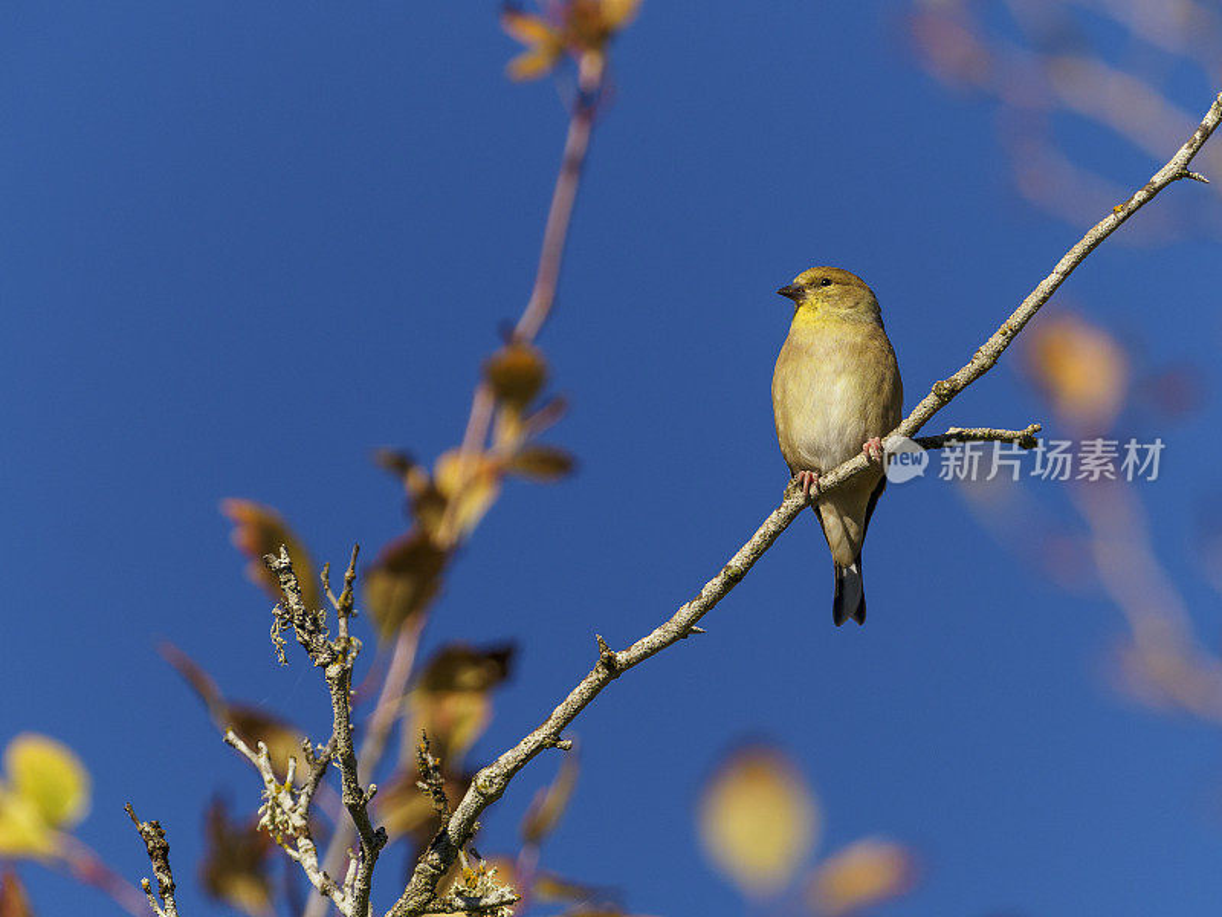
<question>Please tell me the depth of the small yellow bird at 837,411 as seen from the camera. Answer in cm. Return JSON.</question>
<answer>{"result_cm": 57.2}</answer>
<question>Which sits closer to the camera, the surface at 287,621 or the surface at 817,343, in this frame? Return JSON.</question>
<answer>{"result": "surface at 287,621"}</answer>
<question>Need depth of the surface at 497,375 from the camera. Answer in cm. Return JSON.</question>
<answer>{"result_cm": 30.3}</answer>
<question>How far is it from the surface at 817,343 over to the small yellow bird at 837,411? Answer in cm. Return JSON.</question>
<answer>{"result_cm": 3.0}</answer>
